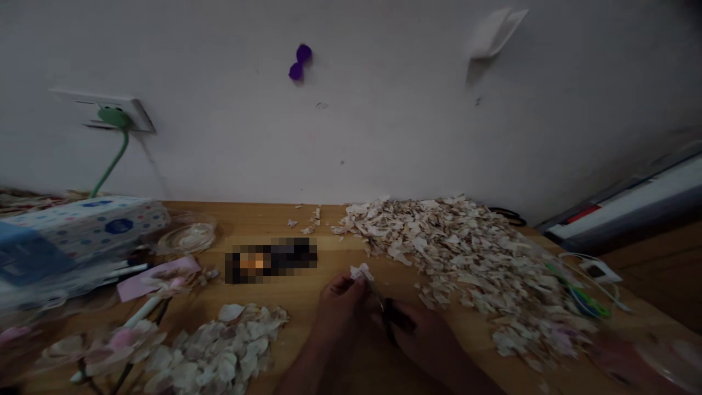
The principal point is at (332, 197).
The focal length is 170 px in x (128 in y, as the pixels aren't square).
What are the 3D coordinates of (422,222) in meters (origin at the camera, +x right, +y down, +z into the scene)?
(0.246, 0.091, 0.478)

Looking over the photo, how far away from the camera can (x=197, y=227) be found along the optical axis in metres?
0.390

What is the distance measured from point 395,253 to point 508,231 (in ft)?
1.082

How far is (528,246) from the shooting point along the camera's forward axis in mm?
421

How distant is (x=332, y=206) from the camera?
0.540 metres

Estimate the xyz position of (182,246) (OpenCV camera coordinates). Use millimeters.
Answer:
(-312, 135, 361)

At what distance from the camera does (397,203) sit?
0.557 meters

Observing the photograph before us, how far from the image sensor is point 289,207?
20.62 inches

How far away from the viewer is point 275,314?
27.6 centimetres

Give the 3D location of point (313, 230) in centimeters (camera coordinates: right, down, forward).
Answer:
(-4.9, 11.3, 44.7)

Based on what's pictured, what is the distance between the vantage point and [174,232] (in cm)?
37.5

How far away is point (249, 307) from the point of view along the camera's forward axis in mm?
280

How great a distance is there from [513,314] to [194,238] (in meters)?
0.647

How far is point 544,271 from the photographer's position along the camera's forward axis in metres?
0.392
